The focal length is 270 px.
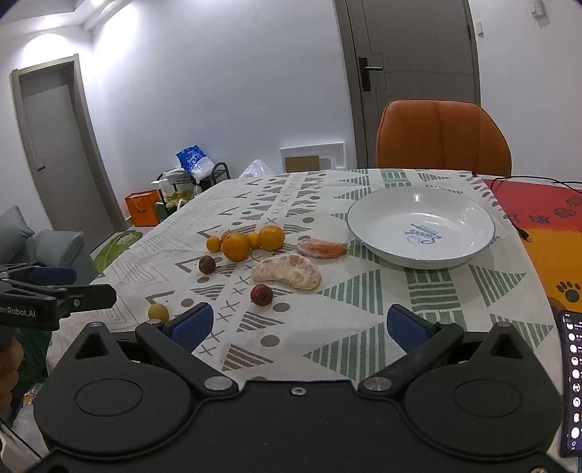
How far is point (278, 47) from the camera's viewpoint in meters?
1.478

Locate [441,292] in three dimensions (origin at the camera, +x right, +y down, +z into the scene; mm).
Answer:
(156, 57, 266)

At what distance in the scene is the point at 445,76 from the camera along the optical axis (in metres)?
1.302

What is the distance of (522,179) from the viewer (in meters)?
0.495

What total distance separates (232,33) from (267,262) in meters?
1.915

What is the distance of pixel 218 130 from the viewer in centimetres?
191.0

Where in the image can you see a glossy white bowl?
(469,251)

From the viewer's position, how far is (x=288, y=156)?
6.066ft

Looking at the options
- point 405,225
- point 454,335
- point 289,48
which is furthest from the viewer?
point 289,48

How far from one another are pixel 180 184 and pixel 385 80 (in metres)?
1.727

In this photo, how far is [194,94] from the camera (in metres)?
1.789

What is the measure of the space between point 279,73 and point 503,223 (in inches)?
68.10

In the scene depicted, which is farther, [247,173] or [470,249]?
[247,173]

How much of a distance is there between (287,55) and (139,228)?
215.3 cm

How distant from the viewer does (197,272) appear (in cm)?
37.5

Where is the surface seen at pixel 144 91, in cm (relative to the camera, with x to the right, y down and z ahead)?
(-135.5, -130.6, 183.6)

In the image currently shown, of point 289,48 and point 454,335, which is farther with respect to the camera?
point 289,48

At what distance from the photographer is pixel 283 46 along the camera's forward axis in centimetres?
146.9
